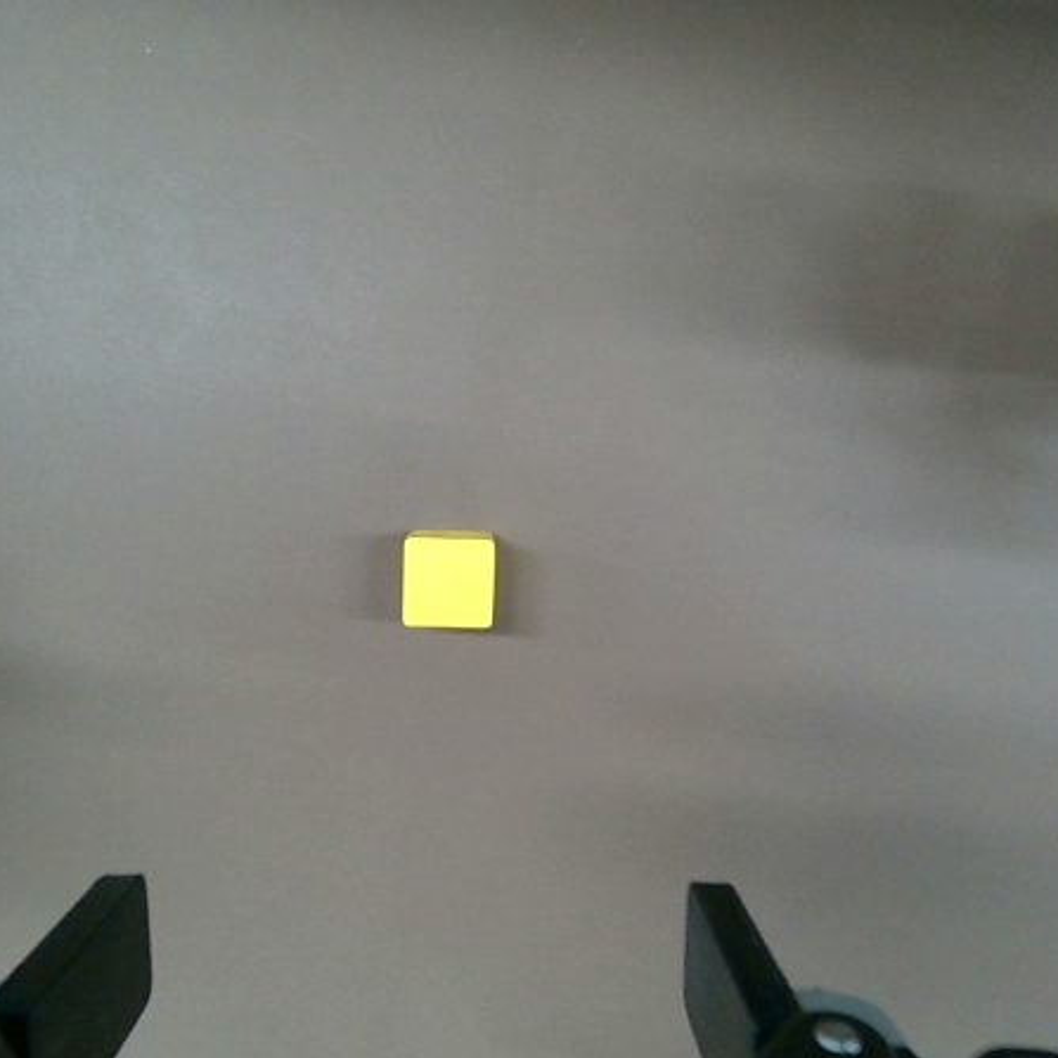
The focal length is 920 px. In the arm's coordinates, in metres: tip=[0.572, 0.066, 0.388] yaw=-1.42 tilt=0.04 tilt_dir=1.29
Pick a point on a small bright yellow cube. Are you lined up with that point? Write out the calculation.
Small bright yellow cube: at (446, 566)
Spot straight below the gripper: (484, 620)
Error right in the image ≈ -0.020 m
Error up in the image ≈ 0.029 m
Image right, in the arm's axes = (cos(yaw), sin(yaw)) = (cos(-1.42), sin(-1.42)) = (0.150, -0.989)
Image up, in the arm's axes = (-sin(yaw), cos(yaw)) = (0.989, 0.150)
Move = error right × image right + error up × image up = -0.020 × (0.150, -0.989) + 0.029 × (0.989, 0.150) = (0.026, 0.024) m
Goal = tip + move = (0.572, 0.066) + (0.026, 0.024) = (0.598, 0.090) m
Length of the move = √(0.026² + 0.024²) = 0.035 m
Lined up (within 0.02 m)? 0.035 ≥ 0.02, so no
